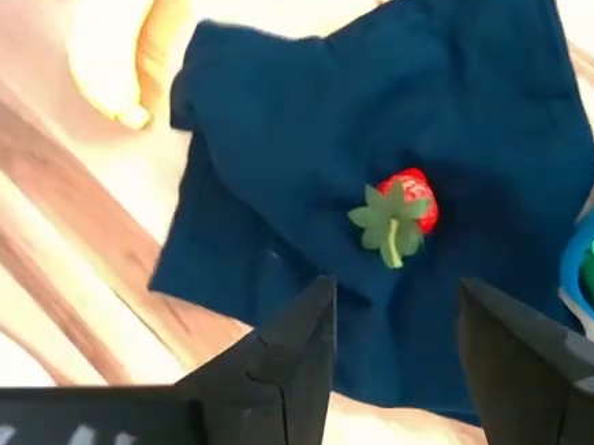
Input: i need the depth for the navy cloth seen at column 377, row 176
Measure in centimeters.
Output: About 21.6 cm from the camera.
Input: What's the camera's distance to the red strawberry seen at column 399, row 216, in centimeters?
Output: 19.5 cm.
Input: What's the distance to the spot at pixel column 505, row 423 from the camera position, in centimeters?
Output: 7.2 cm or so.
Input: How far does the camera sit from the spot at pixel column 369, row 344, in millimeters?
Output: Roughly 204 mm.
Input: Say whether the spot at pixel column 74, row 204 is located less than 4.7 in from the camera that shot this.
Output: No
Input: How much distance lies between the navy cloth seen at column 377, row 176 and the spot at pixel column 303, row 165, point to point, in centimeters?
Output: Approximately 3.7 cm.
